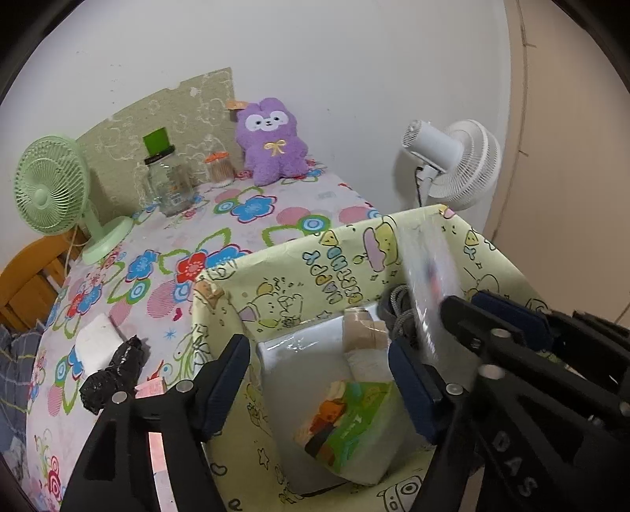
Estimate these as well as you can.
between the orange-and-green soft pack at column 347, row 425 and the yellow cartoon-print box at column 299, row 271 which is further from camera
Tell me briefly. The yellow cartoon-print box is farther.
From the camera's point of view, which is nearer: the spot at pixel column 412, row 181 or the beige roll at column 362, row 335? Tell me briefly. It's the beige roll at column 362, row 335.
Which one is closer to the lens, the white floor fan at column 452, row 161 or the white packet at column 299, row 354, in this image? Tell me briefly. The white packet is nearer.
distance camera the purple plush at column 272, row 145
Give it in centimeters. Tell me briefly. About 43.8 centimeters from the camera.
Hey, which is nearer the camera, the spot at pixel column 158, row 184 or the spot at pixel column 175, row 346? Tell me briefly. The spot at pixel column 175, row 346 is closest.
